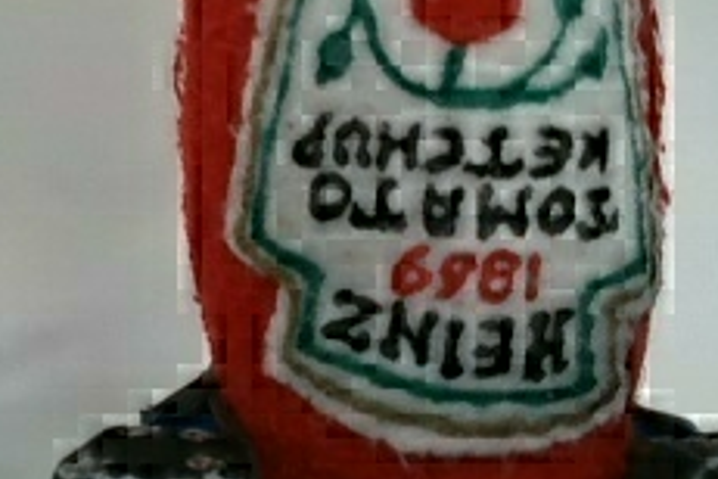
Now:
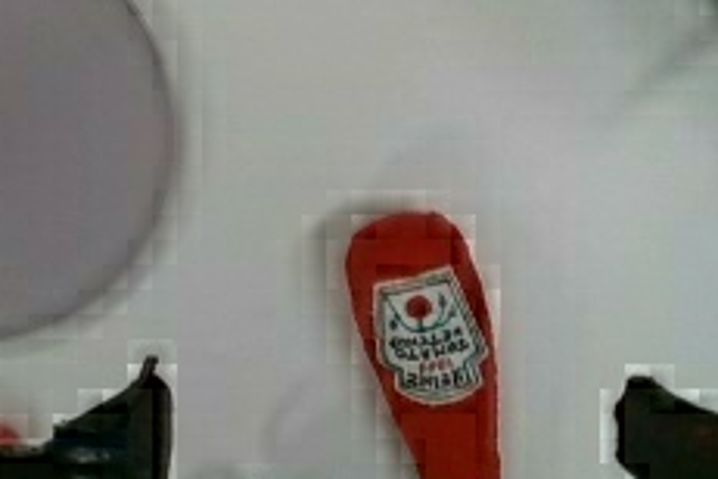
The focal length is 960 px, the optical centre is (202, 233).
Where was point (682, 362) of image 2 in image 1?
out of view
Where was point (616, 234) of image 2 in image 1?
out of view
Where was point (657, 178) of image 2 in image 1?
out of view
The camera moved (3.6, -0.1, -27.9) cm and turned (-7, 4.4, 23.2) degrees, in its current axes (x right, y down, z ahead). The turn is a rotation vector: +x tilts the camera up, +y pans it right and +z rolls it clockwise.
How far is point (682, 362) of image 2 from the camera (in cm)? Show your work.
Same point in image 1: out of view, so can't triangulate
Estimated depth ≈ 56.1 cm
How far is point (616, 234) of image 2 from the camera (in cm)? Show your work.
Same point in image 1: out of view, so can't triangulate
Estimated depth ≈ 56.5 cm
